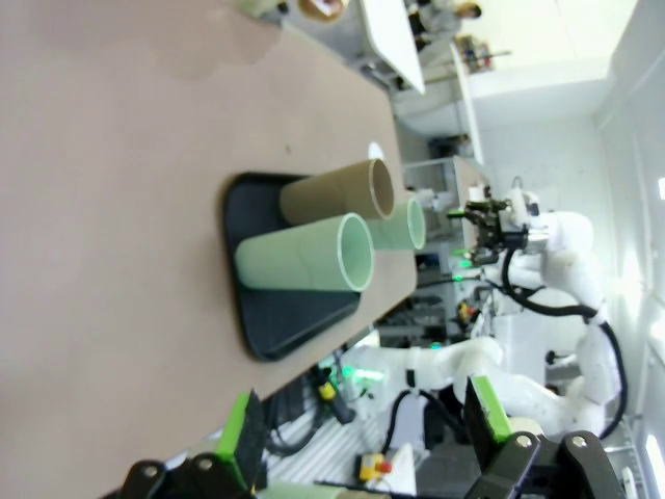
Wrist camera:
Q: Quick one: is the cups @ (x=302, y=265) under 4.9cm wide? Reply YES or NO.
A: NO.
Q: I'm curious how long the cups @ (x=302, y=265) is. (in centimeters) Answer in a sentence.
A: My estimate is 17.1cm.
Q: What's the range from the camera to the cups @ (x=302, y=265) (centimeters)? Answer in a sentence.
A: It's 41.1cm away.
